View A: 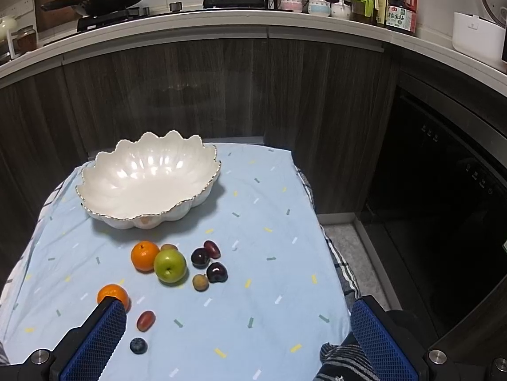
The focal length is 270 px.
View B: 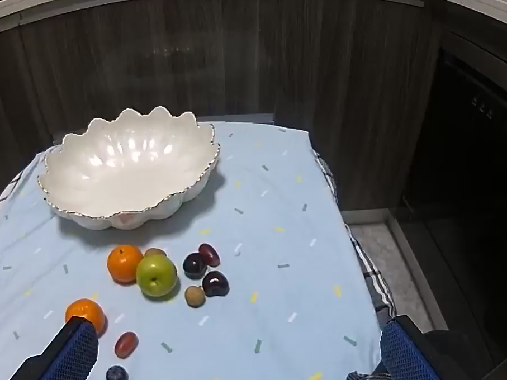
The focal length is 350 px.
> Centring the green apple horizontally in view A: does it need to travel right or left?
Right
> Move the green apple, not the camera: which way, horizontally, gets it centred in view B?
Right
